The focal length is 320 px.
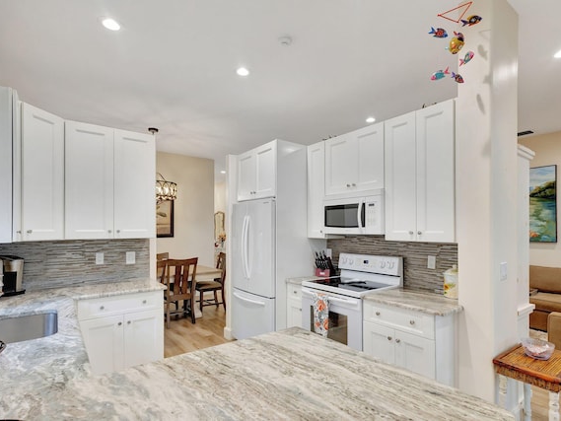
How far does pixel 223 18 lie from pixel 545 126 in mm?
4655

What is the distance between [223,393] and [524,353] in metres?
2.08

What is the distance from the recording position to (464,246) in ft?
6.92

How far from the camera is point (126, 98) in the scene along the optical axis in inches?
136

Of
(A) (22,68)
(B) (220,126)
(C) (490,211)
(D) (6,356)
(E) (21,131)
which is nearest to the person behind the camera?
(D) (6,356)

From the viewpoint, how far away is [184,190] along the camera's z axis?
621cm

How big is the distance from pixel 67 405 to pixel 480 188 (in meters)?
2.26

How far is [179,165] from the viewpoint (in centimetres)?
613

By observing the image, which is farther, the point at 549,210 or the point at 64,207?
the point at 549,210

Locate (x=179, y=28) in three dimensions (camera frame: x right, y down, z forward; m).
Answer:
(-0.69, -1.26, 2.27)

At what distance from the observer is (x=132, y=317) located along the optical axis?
8.82 ft

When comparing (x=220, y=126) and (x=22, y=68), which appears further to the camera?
(x=220, y=126)

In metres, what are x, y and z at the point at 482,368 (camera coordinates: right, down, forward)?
(1.29, 1.00, 2.02)

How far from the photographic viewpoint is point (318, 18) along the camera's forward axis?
6.99ft

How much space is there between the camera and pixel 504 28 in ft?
6.62

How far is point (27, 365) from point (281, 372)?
0.95 metres

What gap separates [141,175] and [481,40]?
291 cm

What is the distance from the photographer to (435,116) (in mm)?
2366

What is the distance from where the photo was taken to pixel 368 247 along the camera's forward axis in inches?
130

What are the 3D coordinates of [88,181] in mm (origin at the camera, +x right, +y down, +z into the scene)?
(-1637, -244, 2845)

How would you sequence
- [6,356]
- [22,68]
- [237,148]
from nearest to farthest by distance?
1. [6,356]
2. [22,68]
3. [237,148]

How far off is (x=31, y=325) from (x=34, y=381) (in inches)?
46.8

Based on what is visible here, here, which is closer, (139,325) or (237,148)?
(139,325)
